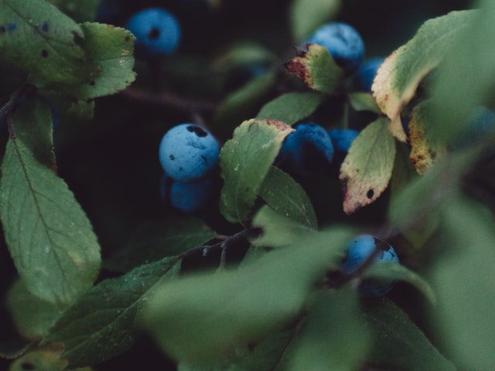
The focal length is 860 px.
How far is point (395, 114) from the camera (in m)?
0.175
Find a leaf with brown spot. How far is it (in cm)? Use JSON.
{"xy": [416, 64], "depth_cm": 17.2}
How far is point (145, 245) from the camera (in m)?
0.205
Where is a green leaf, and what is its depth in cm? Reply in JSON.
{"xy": [238, 300], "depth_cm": 13.3}
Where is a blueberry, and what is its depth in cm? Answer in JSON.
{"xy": [360, 257], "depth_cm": 17.2}
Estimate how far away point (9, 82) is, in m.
0.232
